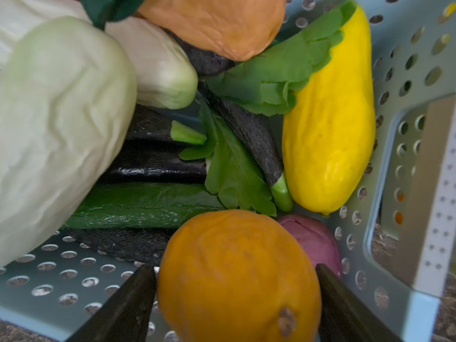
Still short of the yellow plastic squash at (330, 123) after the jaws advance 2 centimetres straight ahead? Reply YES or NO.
YES.
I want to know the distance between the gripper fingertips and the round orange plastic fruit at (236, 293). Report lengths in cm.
3.0
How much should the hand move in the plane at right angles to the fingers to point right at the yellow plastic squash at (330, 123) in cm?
5.7 right / 5.6 up
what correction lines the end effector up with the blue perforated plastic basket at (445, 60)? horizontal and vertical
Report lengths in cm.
9.9 right / 8.6 up
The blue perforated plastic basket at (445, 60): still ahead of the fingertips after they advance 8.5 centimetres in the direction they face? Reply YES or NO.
NO.
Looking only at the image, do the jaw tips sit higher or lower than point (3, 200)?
Lower.
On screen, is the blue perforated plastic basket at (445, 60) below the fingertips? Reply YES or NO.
NO.
